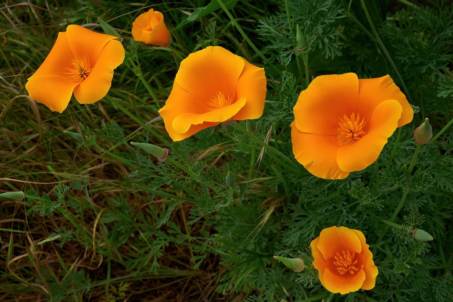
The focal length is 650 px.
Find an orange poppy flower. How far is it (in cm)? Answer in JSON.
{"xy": [346, 122], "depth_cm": 33.4}
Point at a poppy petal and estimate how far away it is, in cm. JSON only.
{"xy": [207, 116], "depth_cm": 31.3}
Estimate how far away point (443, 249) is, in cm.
43.0
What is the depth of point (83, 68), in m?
0.366
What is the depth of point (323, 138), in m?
0.332
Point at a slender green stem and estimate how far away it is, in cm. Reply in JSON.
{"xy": [400, 201], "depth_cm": 33.7}
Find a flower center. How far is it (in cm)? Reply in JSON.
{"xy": [350, 129], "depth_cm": 32.8}
